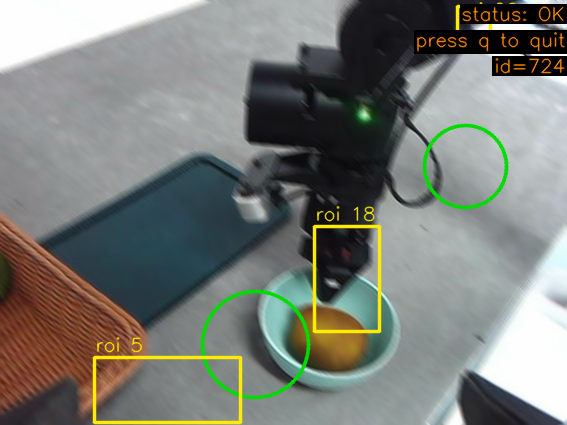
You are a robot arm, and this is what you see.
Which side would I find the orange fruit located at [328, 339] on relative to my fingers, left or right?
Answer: right
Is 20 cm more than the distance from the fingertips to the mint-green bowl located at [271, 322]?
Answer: no
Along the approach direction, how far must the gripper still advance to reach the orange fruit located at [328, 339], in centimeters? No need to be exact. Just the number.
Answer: 29
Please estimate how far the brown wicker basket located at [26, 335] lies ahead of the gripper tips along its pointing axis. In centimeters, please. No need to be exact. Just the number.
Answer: 31
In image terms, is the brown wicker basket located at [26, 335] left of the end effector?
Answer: yes
